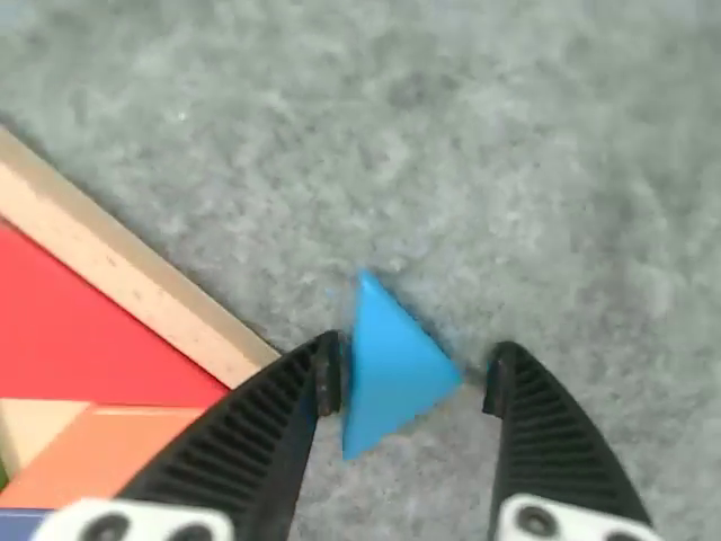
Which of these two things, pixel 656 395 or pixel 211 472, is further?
pixel 656 395

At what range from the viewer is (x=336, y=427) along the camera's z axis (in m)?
0.141

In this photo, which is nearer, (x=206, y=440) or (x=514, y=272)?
(x=206, y=440)

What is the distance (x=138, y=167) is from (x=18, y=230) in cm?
2.8

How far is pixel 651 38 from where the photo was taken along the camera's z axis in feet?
0.321

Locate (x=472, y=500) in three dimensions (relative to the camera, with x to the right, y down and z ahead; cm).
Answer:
(3.5, 7.0, 15.4)

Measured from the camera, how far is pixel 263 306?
0.124 metres

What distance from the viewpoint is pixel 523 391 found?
0.104 meters

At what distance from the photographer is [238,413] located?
0.097 meters

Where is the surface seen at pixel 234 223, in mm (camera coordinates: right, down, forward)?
(-27, -10, 114)

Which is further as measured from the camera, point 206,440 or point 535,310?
point 535,310

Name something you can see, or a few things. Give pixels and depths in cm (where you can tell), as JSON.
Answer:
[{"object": "grey carpeted counter", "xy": [507, 136], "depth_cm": 10.6}, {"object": "square wooden tray", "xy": [125, 289]}]

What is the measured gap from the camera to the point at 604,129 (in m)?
0.106

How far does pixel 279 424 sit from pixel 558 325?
0.239 ft

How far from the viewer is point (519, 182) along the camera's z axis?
0.111m

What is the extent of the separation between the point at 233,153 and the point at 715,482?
0.167m

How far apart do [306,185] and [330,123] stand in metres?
0.014

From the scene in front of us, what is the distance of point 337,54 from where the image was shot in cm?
9.9
